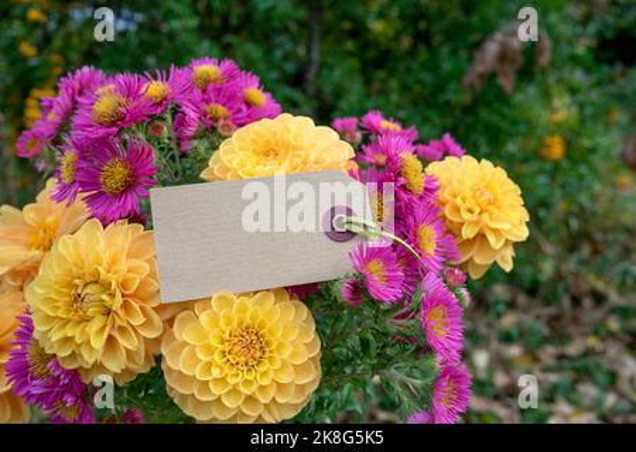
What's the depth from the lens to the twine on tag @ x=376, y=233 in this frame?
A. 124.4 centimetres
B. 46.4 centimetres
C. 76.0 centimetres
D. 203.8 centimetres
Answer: B. 46.4 centimetres
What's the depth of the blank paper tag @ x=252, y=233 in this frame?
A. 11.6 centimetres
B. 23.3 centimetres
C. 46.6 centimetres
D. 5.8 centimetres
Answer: C. 46.6 centimetres
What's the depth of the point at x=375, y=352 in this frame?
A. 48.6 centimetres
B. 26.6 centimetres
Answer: A. 48.6 centimetres
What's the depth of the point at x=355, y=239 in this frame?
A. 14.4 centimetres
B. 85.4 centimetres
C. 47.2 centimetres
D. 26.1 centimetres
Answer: C. 47.2 centimetres
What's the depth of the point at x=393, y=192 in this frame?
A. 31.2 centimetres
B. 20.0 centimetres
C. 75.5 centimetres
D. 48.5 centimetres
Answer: D. 48.5 centimetres
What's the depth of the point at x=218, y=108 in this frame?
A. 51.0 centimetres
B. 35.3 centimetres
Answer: A. 51.0 centimetres
